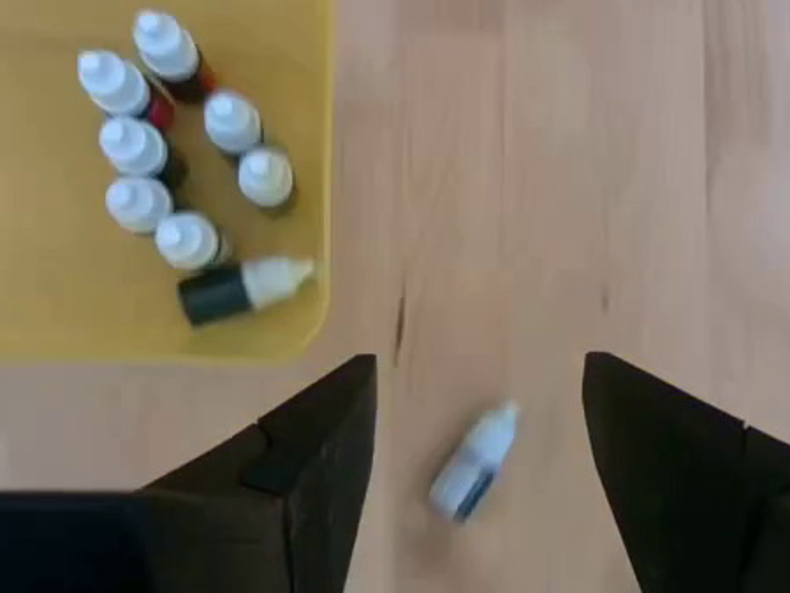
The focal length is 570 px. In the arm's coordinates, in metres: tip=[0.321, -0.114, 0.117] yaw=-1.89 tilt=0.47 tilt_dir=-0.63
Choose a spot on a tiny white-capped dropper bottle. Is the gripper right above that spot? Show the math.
Tiny white-capped dropper bottle: pixel (461, 484)
Spot straight below the gripper: (412, 358)
Error right in the picture: about 0.017 m
Error up in the picture: about -0.047 m
Picture right, in the arm's axes = (cos(yaw), sin(yaw)) = (cos(-1.89), sin(-1.89)) = (-0.314, -0.949)
Picture up, in the arm's axes = (-sin(yaw), cos(yaw)) = (0.949, -0.314)
Move = error right * picture right + error up * picture up = 0.017 * (-0.314, -0.949) + (-0.047) * (0.949, -0.314) = (-0.050, -0.001) m
Target = tip + move = (0.321, -0.114) + (-0.050, -0.001) = (0.271, -0.115) m
Distance to move = sqrt((-0.050)^2 + (-0.001)^2) = 0.050 m
Lined up (within 0.02 m)? 0.050 >= 0.02, so no
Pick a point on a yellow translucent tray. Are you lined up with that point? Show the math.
Yellow translucent tray: pixel (13, 278)
Spot straight below the gripper: (412, 358)
Error right in the picture: about -0.154 m
Error up in the picture: about 0.031 m
Picture right, in the arm's axes = (cos(yaw), sin(yaw)) = (cos(-1.89), sin(-1.89)) = (-0.314, -0.949)
Picture up, in the arm's axes = (-sin(yaw), cos(yaw)) = (0.949, -0.314)
Move = error right * picture right + error up * picture up = -0.154 * (-0.314, -0.949) + 0.031 * (0.949, -0.314) = (0.078, 0.136) m
Target = tip + move = (0.321, -0.114) + (0.078, 0.136) = (0.399, 0.022) m
Distance to move = sqrt(0.078^2 + 0.136^2) = 0.157 m
Lined up (within 0.02 m)? 0.157 >= 0.02, so no
